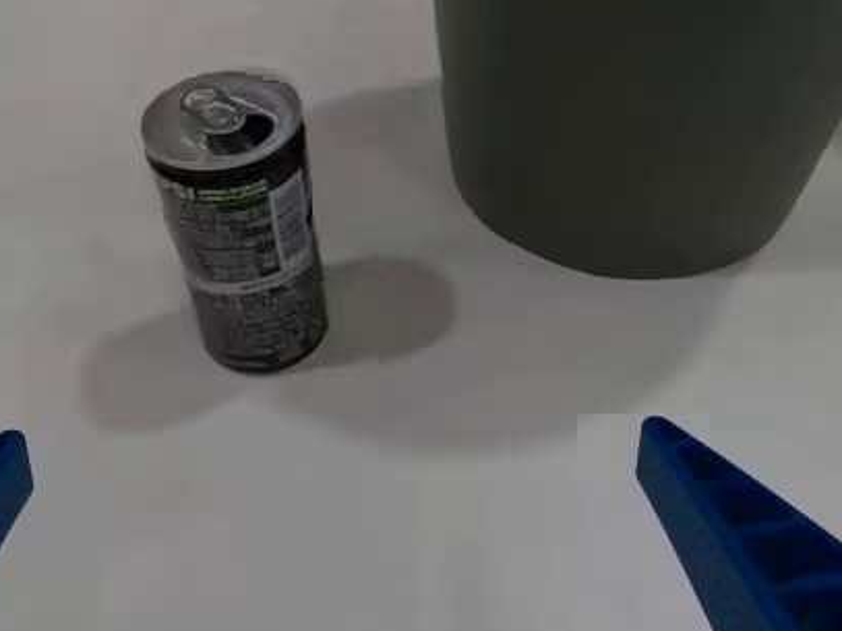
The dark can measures 0.047 m across.
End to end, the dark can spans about 0.113 m.
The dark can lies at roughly 0.247 m from the camera.
